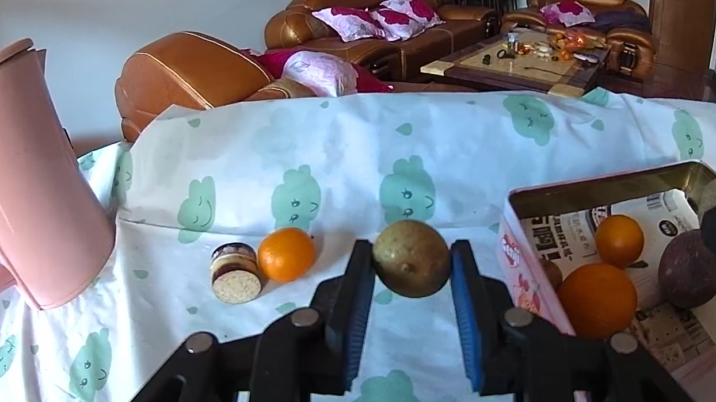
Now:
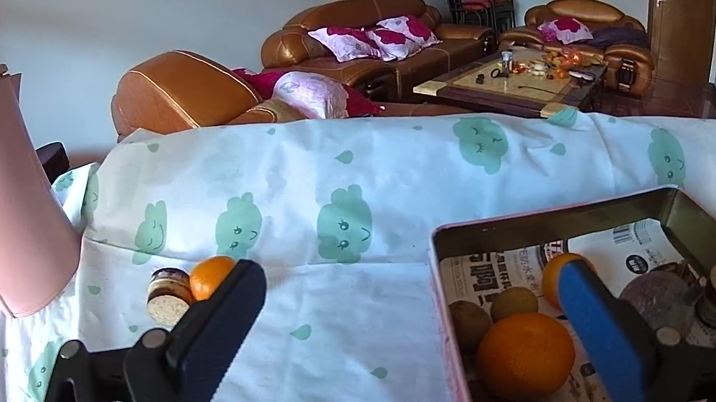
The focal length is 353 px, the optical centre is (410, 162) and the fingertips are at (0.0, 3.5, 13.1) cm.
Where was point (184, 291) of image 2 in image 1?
[253, 266]
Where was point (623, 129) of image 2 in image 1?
[650, 109]
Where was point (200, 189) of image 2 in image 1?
[252, 162]
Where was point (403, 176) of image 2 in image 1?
[462, 147]
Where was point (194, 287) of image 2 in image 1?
[264, 260]
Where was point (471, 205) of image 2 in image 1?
[524, 174]
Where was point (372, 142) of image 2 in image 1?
[430, 115]
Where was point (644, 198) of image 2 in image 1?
[671, 170]
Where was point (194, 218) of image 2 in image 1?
[247, 192]
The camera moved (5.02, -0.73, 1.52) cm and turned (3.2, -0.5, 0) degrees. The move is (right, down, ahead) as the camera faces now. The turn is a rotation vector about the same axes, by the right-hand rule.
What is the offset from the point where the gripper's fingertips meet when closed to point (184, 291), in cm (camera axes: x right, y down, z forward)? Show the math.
In image 1: (253, 266)
Lens distortion: too large to triangulate
Depth ≈ 18.8 cm
Right of the camera ≈ -15.0 cm
Down from the camera ≈ 8.6 cm
From the fingertips = (right, down, depth) - fingertips = (-15.0, 8.6, 18.8) - (0.0, 3.5, 13.1) = (-15.0, 5.1, 5.7) cm
Between the fingers? no
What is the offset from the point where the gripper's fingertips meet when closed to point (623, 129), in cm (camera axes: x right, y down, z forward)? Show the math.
In image 1: (650, 109)
Lens distortion: too large to triangulate
Depth ≈ 27.6 cm
Right of the camera ≈ 19.2 cm
Down from the camera ≈ -3.0 cm
From the fingertips = (right, down, depth) - fingertips = (19.2, -3.0, 27.6) - (0.0, 3.5, 13.1) = (19.2, -6.5, 14.5) cm
Between the fingers? no
